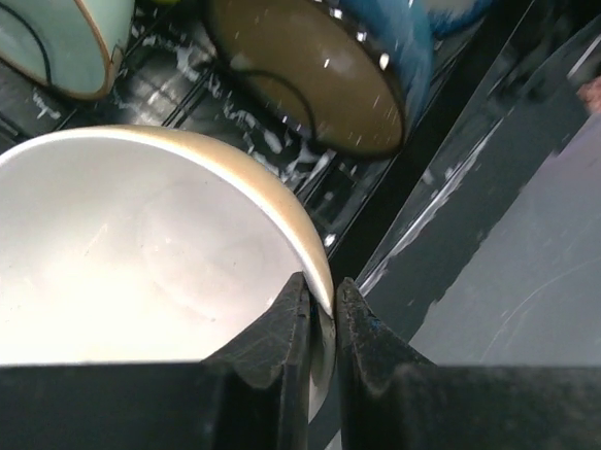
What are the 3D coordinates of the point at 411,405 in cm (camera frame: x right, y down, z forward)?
(0.8, 1.3, 3.1)

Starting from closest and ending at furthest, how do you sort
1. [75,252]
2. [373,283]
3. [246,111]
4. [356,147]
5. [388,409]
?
1. [388,409]
2. [75,252]
3. [356,147]
4. [246,111]
5. [373,283]

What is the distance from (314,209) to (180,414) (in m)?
0.269

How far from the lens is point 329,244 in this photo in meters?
0.299

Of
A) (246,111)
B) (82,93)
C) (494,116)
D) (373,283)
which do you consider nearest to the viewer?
(82,93)

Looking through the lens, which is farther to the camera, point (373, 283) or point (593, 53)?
point (593, 53)

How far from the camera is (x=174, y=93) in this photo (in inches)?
10.72

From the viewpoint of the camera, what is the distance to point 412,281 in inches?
12.53

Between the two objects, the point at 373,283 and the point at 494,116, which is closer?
the point at 373,283

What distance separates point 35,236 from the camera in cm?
14.9

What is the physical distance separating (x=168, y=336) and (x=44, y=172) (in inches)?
2.92

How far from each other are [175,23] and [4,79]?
0.318 feet

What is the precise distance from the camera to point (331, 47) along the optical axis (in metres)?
0.187

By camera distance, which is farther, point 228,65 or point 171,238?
point 228,65

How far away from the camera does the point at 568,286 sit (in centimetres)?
37.3

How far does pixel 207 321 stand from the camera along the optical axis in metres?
0.176

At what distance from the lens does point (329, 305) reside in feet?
0.389

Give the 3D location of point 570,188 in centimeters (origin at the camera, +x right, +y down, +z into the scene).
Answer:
(24.0, -3.2, 37.8)

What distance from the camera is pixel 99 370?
0.034 metres

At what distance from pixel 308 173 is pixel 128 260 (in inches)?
6.07

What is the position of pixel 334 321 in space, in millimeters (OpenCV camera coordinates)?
(9, 26, 118)

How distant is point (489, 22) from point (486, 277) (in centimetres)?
19.1

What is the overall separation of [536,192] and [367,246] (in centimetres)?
20.3
